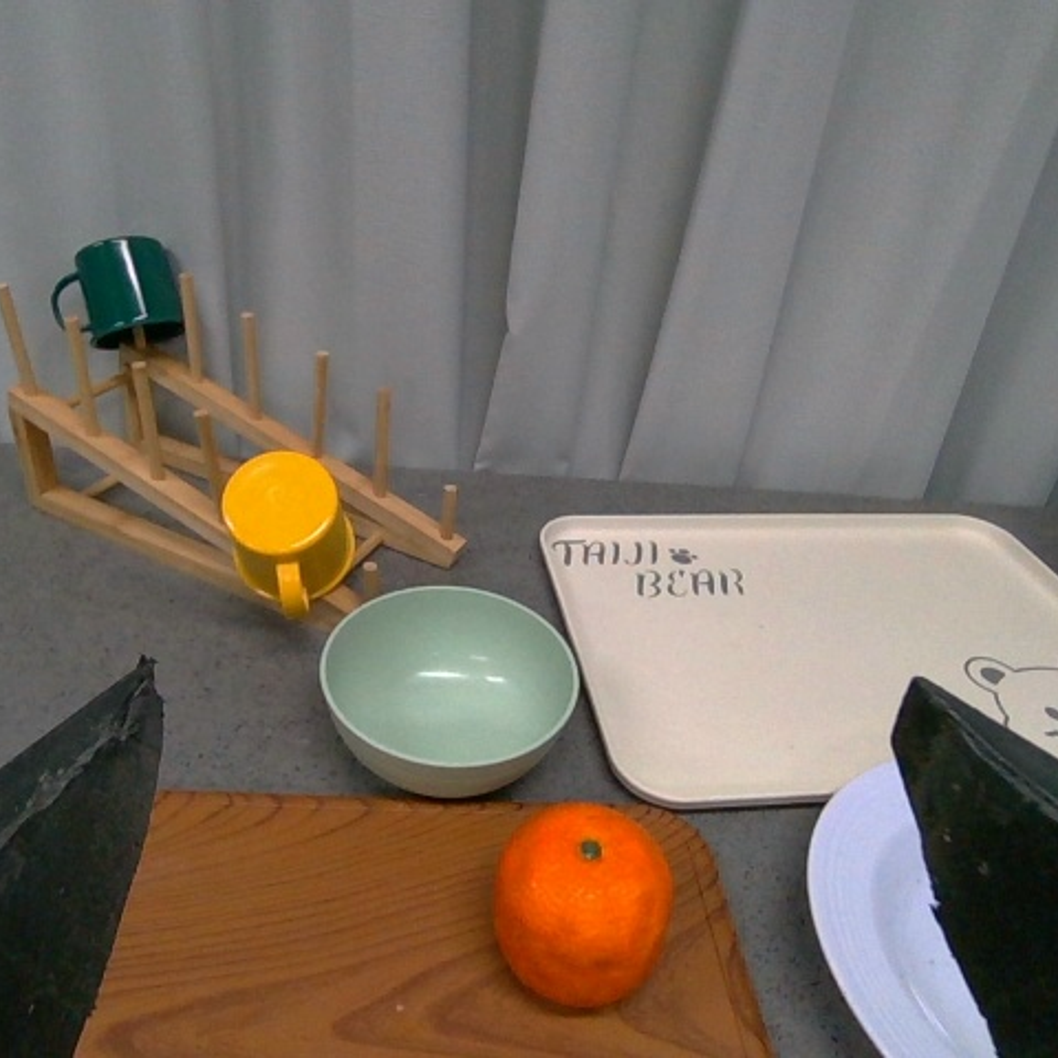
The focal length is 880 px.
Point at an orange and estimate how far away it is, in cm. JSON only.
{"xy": [585, 891], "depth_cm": 33.1}
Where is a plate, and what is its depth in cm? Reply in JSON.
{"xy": [898, 975], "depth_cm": 36.1}
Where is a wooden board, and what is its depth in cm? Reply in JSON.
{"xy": [296, 924], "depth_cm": 38.2}
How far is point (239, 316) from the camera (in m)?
0.694
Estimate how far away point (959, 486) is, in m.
0.774
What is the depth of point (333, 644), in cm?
46.9
